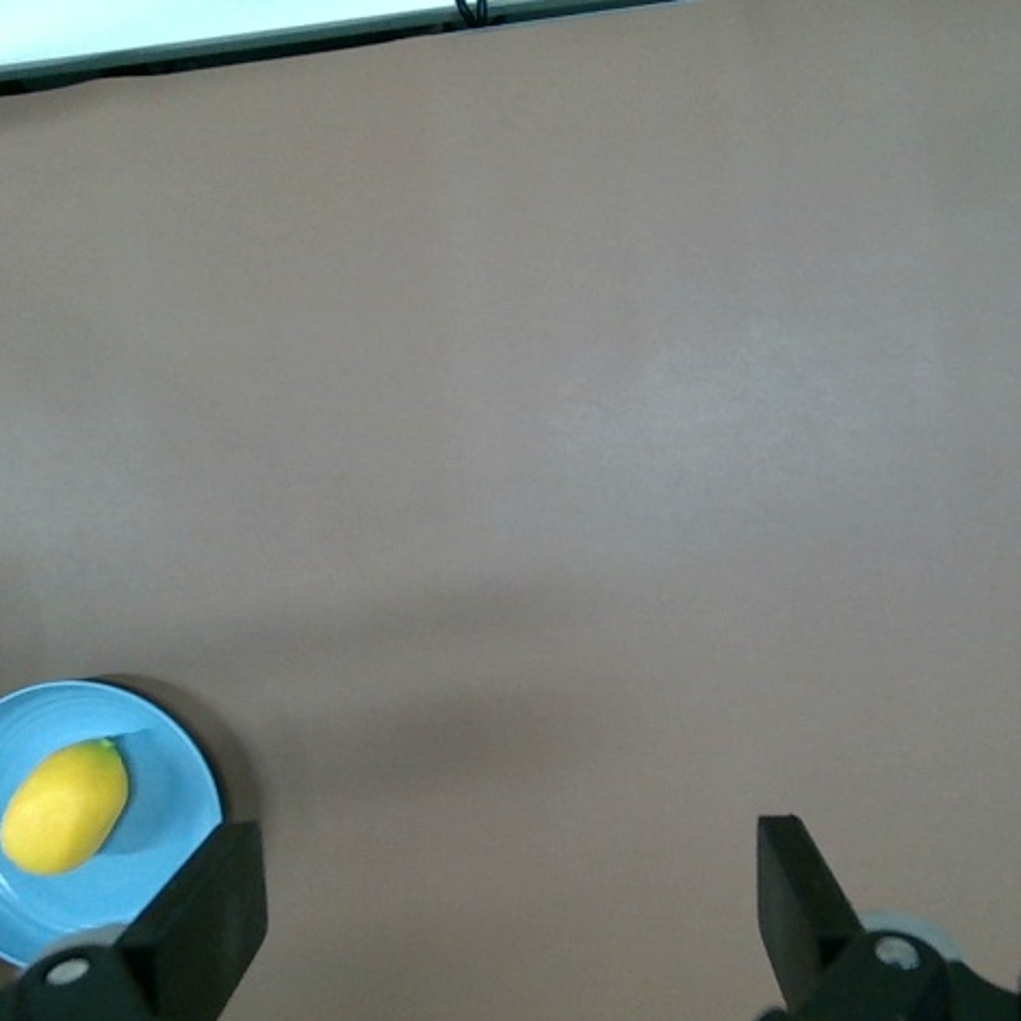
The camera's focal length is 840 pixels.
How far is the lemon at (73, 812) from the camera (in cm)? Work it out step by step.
Physical size ≈ 6.2 cm
Edges: (30, 774), (105, 840)
Size in the image = √((105 − 30)² + (840 − 774)²) = 100 px
Distance from the camera = focal length × physical size ÷ size in the image = 840 × 6.2 ÷ 100 = 52.1 cm
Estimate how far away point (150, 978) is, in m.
0.111
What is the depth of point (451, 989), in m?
0.573
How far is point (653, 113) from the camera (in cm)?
55.0
